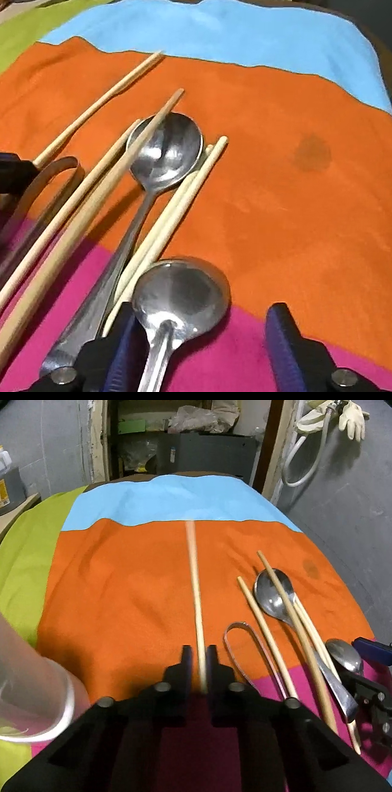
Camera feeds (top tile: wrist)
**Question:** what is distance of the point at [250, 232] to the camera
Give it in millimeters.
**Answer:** Roughly 148 mm.

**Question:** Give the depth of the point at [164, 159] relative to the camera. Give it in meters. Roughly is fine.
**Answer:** Roughly 0.18 m.

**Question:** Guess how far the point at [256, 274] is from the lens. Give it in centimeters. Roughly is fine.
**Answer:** Roughly 13 cm.

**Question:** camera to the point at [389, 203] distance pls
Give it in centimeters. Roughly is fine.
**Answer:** Roughly 16 cm.

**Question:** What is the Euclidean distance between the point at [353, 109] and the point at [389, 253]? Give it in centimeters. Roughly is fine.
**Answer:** Roughly 12 cm.

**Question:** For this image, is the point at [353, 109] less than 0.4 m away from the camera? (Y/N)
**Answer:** Y.

